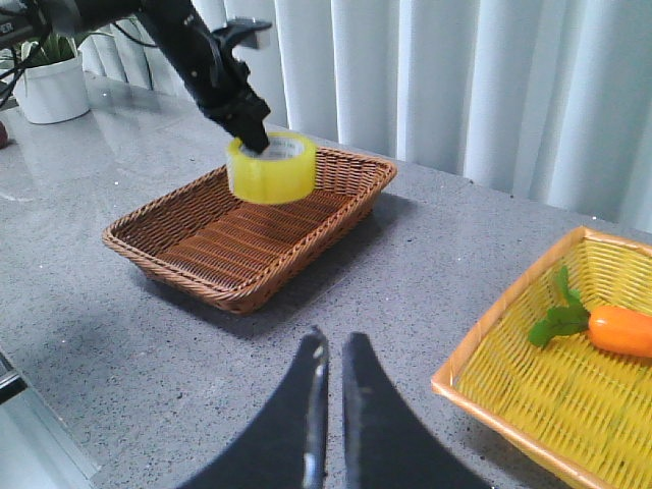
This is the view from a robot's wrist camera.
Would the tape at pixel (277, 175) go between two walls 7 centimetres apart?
no
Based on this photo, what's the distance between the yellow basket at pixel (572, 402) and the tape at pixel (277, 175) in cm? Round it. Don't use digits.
thirty-eight centimetres
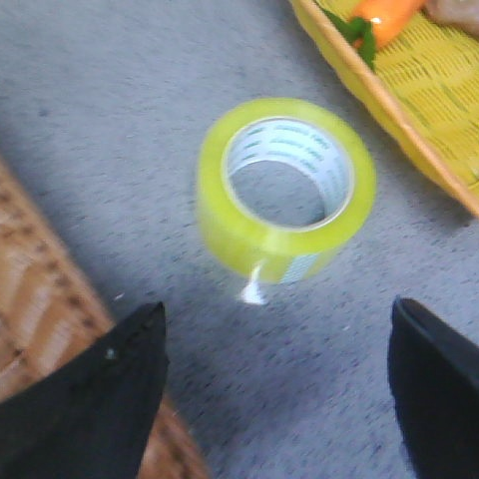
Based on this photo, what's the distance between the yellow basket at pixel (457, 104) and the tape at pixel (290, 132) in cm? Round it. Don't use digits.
sixteen centimetres
